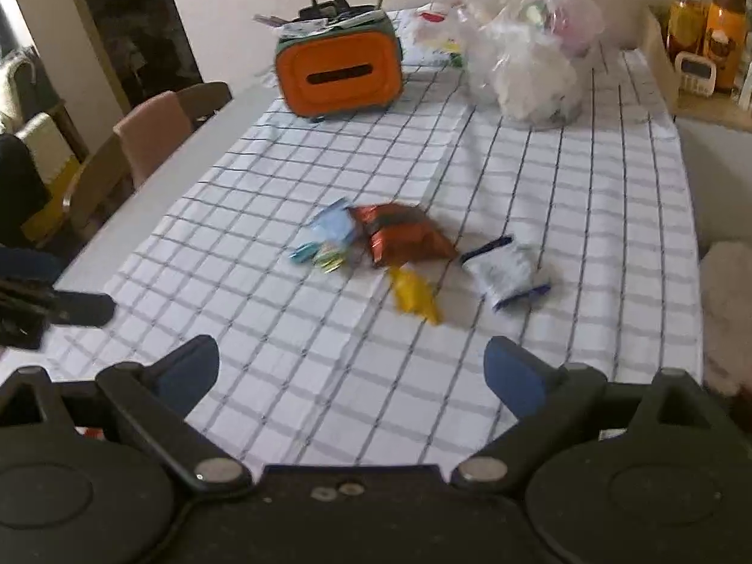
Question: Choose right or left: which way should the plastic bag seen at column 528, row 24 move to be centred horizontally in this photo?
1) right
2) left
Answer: 2

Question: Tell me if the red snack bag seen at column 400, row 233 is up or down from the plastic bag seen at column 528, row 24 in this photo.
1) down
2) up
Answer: 1

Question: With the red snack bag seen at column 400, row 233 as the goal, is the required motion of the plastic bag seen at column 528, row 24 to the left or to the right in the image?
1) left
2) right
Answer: 1

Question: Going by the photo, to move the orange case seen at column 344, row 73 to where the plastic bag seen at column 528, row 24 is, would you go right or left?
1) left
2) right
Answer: 2

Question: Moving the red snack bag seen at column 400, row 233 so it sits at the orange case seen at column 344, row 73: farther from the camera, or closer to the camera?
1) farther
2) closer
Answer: 1

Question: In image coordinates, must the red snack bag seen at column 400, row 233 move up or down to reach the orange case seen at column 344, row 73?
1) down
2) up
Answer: 2

